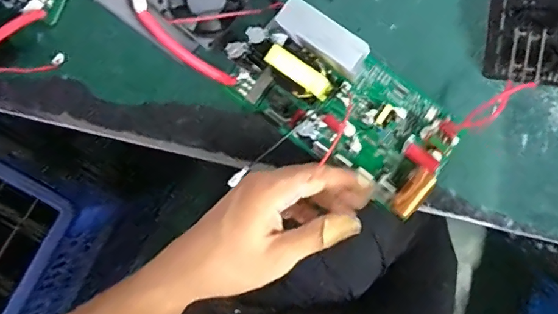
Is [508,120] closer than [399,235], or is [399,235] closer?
[508,120]

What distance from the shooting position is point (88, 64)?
43.2cm

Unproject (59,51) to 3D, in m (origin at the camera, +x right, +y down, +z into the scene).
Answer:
(-0.183, -0.093, 0.435)

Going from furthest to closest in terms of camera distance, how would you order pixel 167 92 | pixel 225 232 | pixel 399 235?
pixel 399 235
pixel 167 92
pixel 225 232

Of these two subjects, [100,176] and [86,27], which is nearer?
[86,27]

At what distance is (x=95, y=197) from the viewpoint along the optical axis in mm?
831

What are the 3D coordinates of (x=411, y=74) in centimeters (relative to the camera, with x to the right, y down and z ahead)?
(11.3, -7.0, 37.1)

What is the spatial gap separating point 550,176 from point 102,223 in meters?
0.727

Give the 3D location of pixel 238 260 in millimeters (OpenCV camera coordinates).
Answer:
(-23, 66, 318)

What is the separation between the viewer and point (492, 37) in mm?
336

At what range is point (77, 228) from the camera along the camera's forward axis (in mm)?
832

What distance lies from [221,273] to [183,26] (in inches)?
7.19

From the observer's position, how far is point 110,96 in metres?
0.428

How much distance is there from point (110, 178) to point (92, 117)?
18.03 inches

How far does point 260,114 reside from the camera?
39.1cm

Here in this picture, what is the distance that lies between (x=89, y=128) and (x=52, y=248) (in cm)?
45.2

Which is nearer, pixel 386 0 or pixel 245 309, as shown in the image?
pixel 386 0

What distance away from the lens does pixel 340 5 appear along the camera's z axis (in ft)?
1.256

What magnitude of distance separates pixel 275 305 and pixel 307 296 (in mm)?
33

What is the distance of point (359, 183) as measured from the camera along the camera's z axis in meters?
0.335

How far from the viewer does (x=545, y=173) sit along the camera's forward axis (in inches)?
13.64

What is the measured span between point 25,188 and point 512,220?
753 millimetres

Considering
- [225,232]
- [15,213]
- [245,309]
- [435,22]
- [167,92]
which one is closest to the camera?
[225,232]
